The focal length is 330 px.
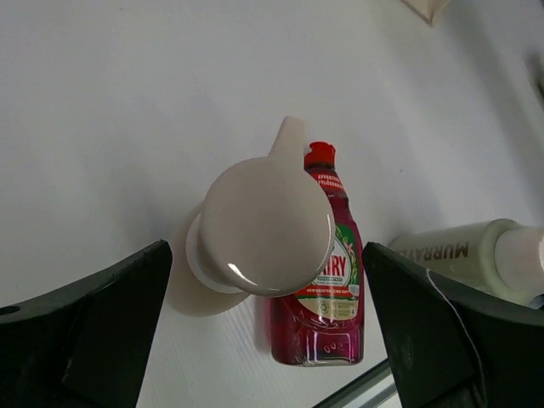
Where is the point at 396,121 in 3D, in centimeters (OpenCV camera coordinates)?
(15.4, -10.7, 41.1)

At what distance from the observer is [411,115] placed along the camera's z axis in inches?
16.61

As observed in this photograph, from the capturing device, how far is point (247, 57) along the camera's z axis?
14.16 inches

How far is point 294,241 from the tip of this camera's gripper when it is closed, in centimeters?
4.4

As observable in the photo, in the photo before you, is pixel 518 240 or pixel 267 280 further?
pixel 518 240

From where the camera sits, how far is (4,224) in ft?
0.841

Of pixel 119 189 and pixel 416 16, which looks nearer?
pixel 119 189

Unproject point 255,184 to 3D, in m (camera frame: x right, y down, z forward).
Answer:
(-0.006, -0.007, 0.108)

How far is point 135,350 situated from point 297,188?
0.077 metres

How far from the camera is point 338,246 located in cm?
29.8

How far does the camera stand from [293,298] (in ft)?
0.909

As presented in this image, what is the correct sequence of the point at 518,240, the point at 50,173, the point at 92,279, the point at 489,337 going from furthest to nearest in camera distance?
1. the point at 50,173
2. the point at 518,240
3. the point at 92,279
4. the point at 489,337

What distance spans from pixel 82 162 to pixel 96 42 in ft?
0.390

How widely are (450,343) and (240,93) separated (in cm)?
31.8

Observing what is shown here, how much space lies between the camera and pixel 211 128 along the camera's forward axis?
1.079 feet

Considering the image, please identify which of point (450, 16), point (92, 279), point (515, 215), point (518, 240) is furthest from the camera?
point (450, 16)

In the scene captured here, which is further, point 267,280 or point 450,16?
point 450,16

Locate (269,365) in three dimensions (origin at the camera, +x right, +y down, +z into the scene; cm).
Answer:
(-0.4, 14.4, 30.1)

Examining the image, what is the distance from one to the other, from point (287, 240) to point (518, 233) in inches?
8.74

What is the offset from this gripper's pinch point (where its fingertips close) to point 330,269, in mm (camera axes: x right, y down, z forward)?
(51, 35, 139)

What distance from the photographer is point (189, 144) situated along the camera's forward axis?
0.318 meters

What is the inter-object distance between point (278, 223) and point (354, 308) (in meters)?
0.212

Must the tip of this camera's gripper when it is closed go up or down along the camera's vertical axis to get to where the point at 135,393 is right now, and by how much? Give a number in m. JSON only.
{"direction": "down", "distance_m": 0.043}

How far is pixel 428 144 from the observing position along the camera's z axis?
0.421m

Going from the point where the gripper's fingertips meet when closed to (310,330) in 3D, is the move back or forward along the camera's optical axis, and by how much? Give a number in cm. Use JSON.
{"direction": "forward", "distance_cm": 12.2}

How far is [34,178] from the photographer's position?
10.59 inches

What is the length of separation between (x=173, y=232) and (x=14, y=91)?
0.178 meters
